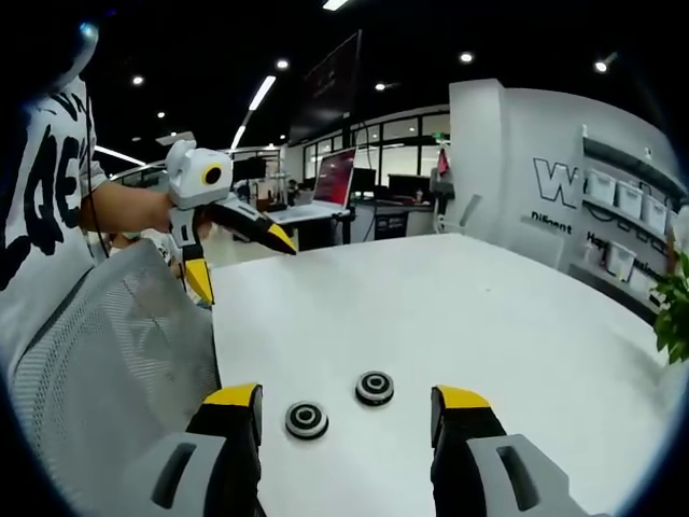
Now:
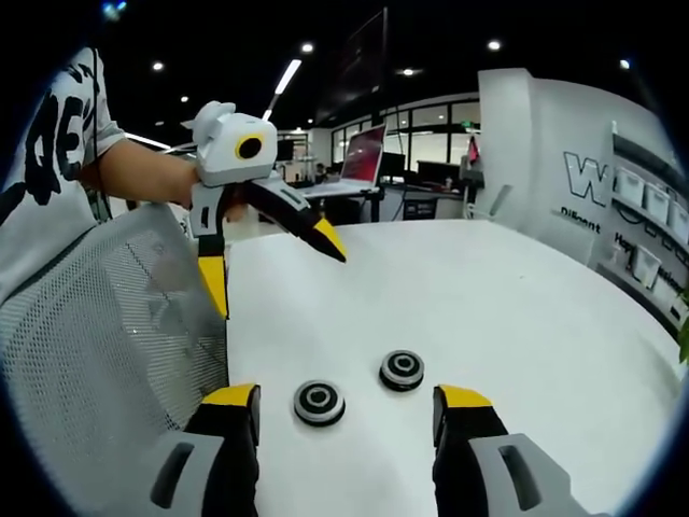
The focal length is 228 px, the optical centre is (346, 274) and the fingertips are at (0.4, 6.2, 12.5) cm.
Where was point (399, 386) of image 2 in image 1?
[373, 401]
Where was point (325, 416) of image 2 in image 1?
[312, 431]
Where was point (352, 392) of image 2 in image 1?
[333, 409]
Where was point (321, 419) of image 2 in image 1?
[309, 433]
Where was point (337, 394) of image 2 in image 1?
[321, 413]
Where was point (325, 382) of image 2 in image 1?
[310, 403]
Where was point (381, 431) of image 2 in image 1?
[360, 441]
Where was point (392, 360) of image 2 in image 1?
[365, 380]
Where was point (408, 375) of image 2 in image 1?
[380, 392]
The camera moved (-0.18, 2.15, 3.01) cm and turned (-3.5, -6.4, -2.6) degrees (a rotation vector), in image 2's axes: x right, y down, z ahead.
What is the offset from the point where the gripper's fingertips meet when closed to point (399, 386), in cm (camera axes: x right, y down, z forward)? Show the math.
In image 1: (373, 401)
Lens distortion: too large to triangulate
Depth by eye ≈ 18.7 cm
Right of the camera ≈ 4.9 cm
Down from the camera ≈ 10.2 cm
From the fingertips = (right, down, depth) - fingertips = (4.9, 10.2, 18.7) - (0.4, 6.2, 12.5) = (4.5, 4.0, 6.2) cm
If I closed now, would that point be between the fingertips? no
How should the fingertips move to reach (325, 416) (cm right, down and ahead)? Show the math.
In image 1: (312, 431)
Lens distortion: too large to triangulate
Depth by eye ≈ 15.3 cm
Right of the camera ≈ -1.7 cm
Down from the camera ≈ 11.1 cm
From the fingertips = (right, down, depth) - fingertips = (-1.7, 11.1, 15.3) - (0.4, 6.2, 12.5) = (-2.1, 4.9, 2.8) cm
If I closed now, would that point be between the fingertips? no
